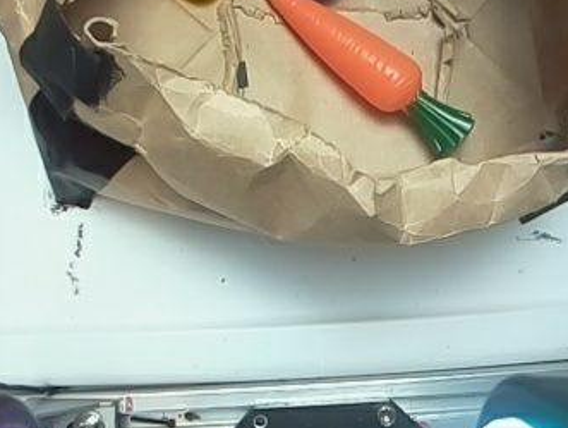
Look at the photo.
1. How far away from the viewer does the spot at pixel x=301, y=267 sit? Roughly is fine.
29 cm, roughly.
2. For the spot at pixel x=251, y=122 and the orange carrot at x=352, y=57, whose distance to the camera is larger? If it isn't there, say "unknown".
The orange carrot at x=352, y=57 is the farther one.
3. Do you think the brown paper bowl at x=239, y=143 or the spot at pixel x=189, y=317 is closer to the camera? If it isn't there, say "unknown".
the brown paper bowl at x=239, y=143
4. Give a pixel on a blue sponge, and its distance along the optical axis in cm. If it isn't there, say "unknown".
unknown
